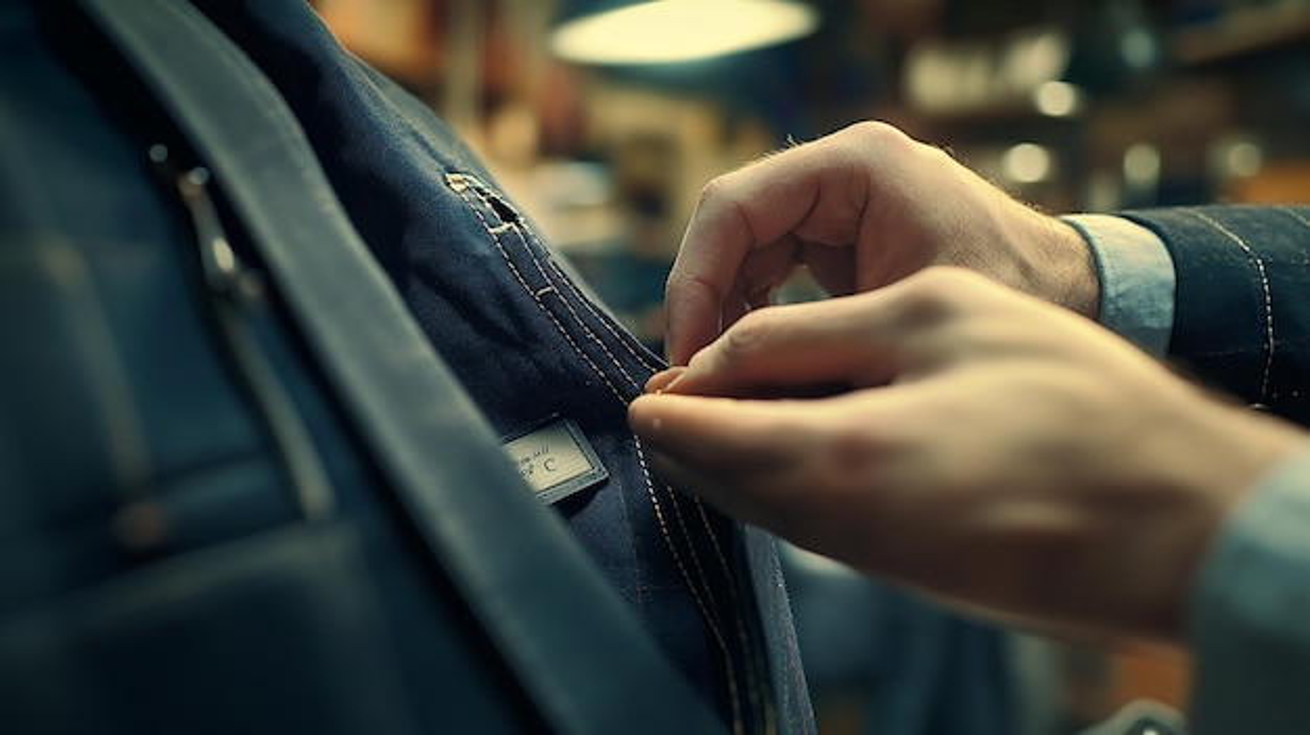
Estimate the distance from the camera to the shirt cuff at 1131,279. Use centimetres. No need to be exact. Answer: 62 cm
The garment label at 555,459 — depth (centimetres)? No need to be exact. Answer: 48 cm
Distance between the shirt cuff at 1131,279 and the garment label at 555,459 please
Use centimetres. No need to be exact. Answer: 28 cm
